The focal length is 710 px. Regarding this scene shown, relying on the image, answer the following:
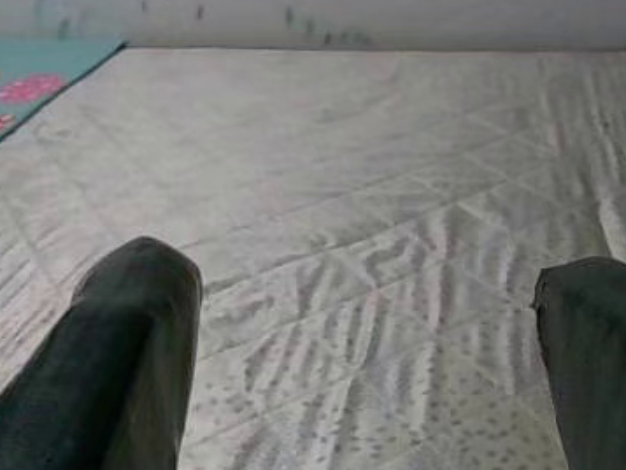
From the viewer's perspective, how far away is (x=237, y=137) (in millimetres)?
1060

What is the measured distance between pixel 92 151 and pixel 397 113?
0.46 metres

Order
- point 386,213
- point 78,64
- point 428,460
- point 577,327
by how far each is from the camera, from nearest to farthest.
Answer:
point 577,327, point 428,460, point 386,213, point 78,64

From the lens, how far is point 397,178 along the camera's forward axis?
92.8cm

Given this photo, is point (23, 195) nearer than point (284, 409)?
No

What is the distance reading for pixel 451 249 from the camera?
787 millimetres

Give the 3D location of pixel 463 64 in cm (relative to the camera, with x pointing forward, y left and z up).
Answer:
(122.9, -25.6, 29.0)

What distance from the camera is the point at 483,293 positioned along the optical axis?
2.375 ft

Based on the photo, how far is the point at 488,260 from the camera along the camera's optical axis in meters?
0.77

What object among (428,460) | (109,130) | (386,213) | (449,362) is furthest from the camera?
(109,130)

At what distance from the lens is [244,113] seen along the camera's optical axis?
1.13 metres

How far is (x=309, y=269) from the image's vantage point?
77.7 centimetres

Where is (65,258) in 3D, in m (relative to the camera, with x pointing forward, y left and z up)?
(0.830, 0.287, -0.028)

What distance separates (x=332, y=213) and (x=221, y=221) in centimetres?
13.4

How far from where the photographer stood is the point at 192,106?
1174 millimetres

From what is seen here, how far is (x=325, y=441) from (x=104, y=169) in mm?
588

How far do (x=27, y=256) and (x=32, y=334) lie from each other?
151 mm

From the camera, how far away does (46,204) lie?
94.3cm

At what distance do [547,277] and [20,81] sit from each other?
1.36m

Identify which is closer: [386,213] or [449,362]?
[449,362]

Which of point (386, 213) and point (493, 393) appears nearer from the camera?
point (493, 393)

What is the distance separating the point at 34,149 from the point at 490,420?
0.80 metres

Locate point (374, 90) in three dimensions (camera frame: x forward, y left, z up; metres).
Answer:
(1.170, -0.099, 0.233)
